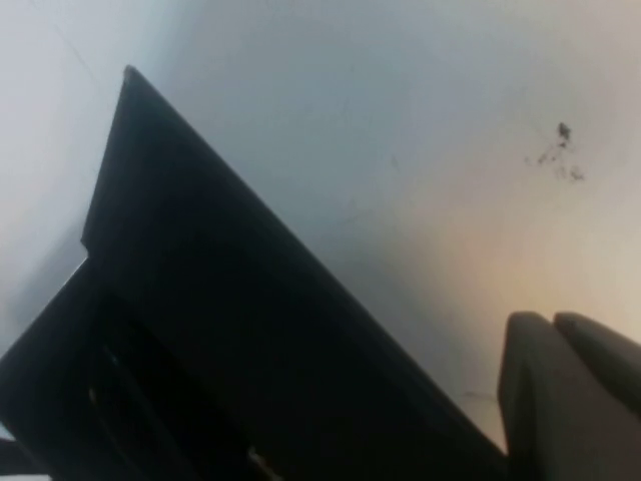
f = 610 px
Along the camera's viewing axis, the surface at <457, 17> is 18.0 cm out.
Along the camera's viewing axis, the surface at <514, 216> is 17.7 cm out.
Along the camera's viewing axis, the surface at <445, 47> is 17.9 cm out.
Along the camera's viewing axis, the surface at <510, 105> is 17.5 cm out.
Along the camera's viewing axis, the surface at <482, 334> is 18.5 cm out.
